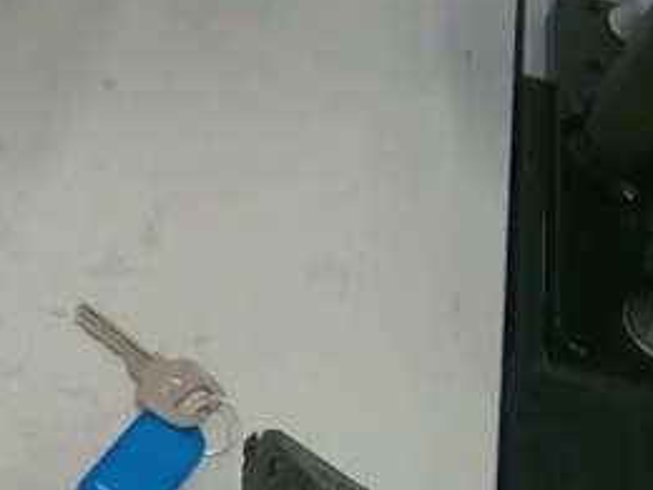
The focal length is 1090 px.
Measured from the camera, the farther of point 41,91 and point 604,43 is point 604,43.
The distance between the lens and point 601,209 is 0.421 metres.
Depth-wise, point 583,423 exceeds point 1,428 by 0.064 metres.
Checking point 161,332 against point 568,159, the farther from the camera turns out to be point 568,159.
